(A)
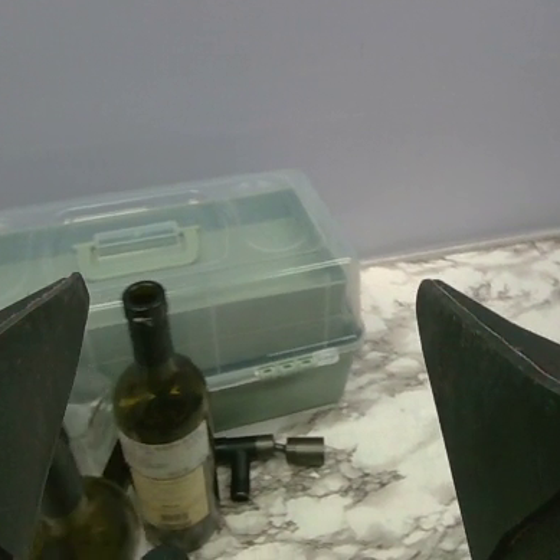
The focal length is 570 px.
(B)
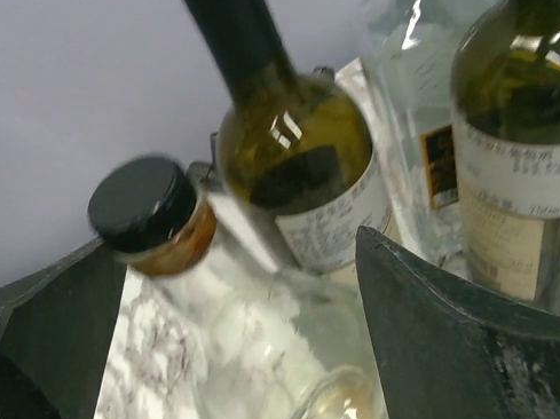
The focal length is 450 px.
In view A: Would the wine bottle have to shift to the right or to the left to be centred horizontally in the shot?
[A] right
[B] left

[A] right

